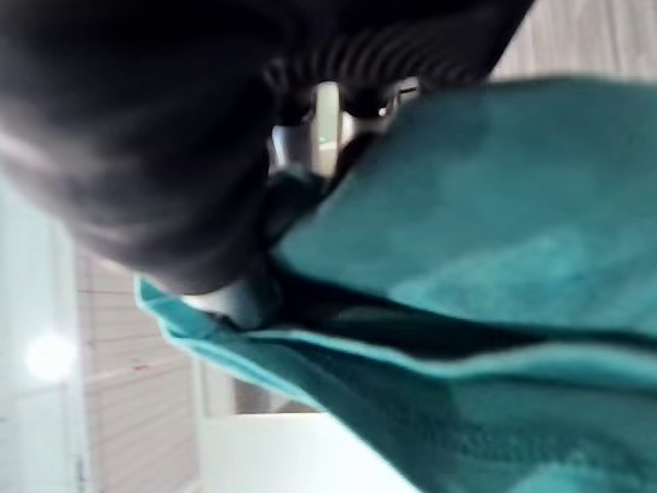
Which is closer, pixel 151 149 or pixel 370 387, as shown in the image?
pixel 151 149

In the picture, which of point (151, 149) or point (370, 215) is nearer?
point (151, 149)

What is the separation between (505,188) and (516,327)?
0.035 meters

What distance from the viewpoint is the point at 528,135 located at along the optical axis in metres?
0.084

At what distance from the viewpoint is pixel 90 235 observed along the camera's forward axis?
2.42 inches

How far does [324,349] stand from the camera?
95 millimetres

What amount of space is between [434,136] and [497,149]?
1.4 centimetres

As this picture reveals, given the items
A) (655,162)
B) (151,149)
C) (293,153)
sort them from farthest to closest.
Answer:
1. (293,153)
2. (655,162)
3. (151,149)

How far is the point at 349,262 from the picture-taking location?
0.302ft

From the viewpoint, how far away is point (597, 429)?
0.084 m

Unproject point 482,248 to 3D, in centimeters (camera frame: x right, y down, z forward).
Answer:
(3.8, 0.1, 9.0)

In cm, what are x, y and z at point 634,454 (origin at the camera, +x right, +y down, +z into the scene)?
(7.1, 4.8, 8.1)

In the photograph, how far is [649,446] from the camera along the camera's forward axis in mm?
81

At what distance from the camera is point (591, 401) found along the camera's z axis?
86 millimetres

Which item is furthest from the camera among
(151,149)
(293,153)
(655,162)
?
(293,153)

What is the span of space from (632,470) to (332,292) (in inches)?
3.20

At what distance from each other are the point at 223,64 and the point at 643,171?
92 mm

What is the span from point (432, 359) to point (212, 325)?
58 millimetres

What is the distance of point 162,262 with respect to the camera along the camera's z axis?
2.71 inches

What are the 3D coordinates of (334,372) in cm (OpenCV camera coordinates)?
(0.2, 3.3, 9.4)

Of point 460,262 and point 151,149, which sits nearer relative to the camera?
point 151,149

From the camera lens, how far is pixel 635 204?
85 millimetres

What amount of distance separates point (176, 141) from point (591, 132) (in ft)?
0.283
